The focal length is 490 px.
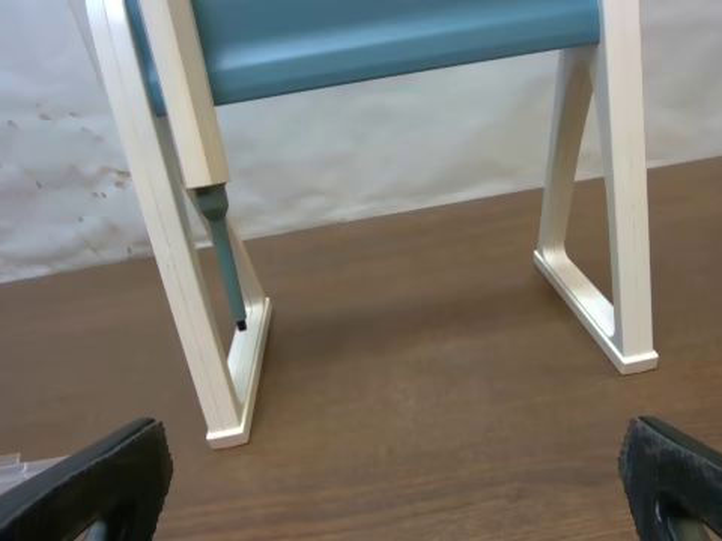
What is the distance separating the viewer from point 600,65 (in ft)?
0.925

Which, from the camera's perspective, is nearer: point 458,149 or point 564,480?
point 564,480

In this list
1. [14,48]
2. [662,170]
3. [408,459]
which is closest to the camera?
[408,459]

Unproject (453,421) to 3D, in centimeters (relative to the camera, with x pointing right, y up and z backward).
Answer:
(6.2, -10.0, -32.2)

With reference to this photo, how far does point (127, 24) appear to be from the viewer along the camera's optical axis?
0.272 meters

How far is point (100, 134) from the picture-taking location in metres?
0.580

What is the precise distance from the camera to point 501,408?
1.064 feet

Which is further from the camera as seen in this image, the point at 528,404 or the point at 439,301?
the point at 439,301

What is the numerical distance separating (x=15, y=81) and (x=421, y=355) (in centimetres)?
52.6

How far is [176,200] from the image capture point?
0.300m

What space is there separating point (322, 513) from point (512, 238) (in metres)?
0.352

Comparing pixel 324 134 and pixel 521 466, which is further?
pixel 324 134

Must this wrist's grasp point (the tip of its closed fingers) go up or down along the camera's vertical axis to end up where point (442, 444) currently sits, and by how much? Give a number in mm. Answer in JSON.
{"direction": "down", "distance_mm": 75}

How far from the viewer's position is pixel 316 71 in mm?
282

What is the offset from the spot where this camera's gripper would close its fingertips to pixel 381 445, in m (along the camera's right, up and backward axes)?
(0.007, -0.078, -0.219)

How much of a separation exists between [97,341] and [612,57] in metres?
0.492

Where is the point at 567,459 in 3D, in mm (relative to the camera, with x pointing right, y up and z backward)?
(122, -111, -280)

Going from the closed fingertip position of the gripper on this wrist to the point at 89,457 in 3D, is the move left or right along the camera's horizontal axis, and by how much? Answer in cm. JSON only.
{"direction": "left", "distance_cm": 5.0}

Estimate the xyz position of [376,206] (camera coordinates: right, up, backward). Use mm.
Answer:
(22, 82, -632)

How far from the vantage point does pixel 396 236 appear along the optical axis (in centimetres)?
57.6

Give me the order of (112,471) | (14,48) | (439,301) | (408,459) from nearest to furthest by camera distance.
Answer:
(112,471) < (408,459) < (439,301) < (14,48)

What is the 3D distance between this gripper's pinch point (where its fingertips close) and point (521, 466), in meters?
0.220

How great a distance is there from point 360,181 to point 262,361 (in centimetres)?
28.9

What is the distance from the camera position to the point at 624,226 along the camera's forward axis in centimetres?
29.6

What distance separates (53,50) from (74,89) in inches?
1.60

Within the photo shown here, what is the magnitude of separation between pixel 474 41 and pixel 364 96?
1.014 ft

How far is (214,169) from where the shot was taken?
0.269 m
